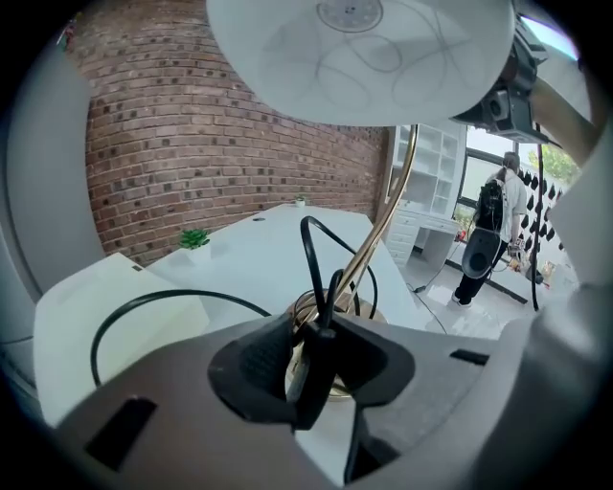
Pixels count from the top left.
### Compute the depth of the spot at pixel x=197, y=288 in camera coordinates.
Looks like 23.0 centimeters.

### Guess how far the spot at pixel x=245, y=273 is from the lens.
Around 29.0 centimeters.

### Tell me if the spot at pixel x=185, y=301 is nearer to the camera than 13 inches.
yes

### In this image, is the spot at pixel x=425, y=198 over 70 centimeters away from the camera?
yes

